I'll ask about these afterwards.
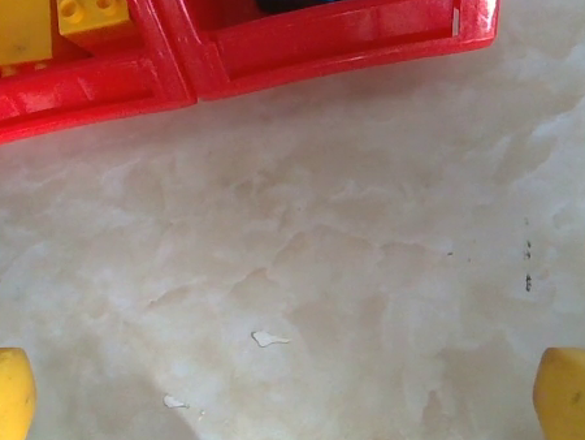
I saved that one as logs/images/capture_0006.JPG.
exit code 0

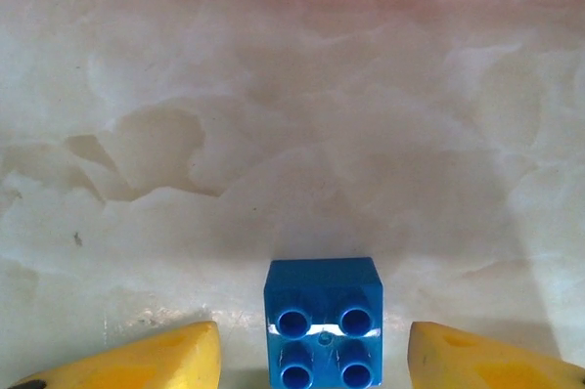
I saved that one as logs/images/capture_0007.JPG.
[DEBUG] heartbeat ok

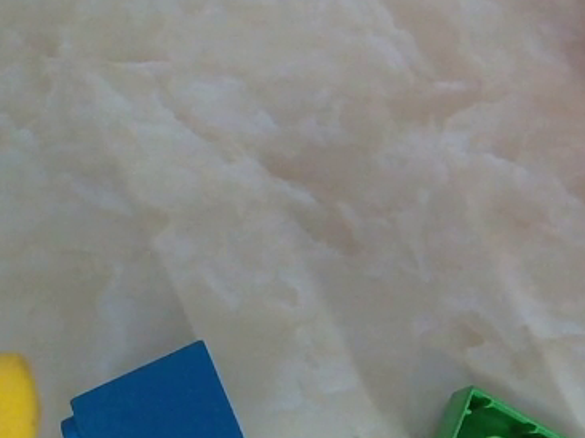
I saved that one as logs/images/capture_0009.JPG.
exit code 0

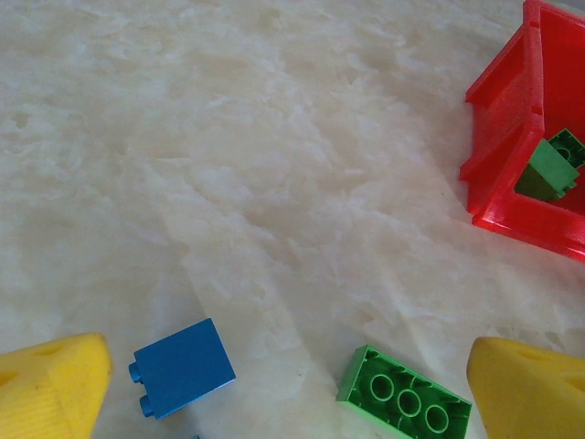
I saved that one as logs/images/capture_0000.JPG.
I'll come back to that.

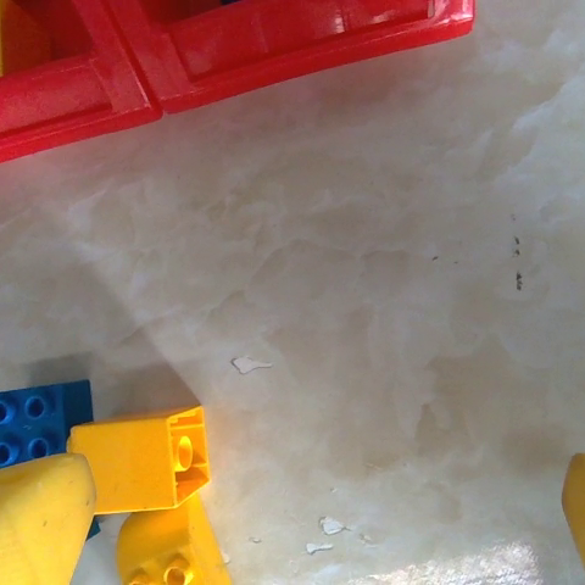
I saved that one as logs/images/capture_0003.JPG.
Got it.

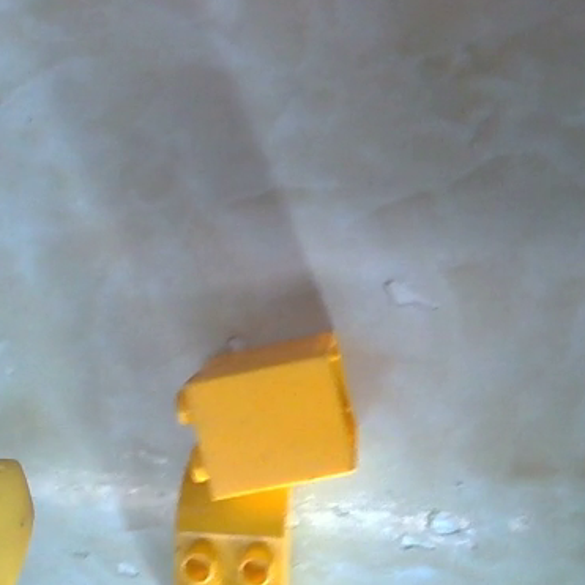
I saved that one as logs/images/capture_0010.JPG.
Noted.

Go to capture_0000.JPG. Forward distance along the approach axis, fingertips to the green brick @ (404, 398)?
About 0.062 m
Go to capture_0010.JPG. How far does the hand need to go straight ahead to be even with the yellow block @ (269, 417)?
About 0.055 m
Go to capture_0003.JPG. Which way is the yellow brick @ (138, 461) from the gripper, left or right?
Left
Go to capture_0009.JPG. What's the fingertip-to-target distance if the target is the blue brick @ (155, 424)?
About 0.099 m
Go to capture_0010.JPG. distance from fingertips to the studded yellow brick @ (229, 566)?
About 0.099 m
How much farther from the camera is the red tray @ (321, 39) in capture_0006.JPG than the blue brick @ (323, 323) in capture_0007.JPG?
0.093 m
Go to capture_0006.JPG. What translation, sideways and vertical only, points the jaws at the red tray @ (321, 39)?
Right by 0.015 m, then up by 0.036 m
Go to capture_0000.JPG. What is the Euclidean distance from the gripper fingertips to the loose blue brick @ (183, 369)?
About 0.093 m
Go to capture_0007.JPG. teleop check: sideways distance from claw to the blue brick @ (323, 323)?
Right by 0.002 m
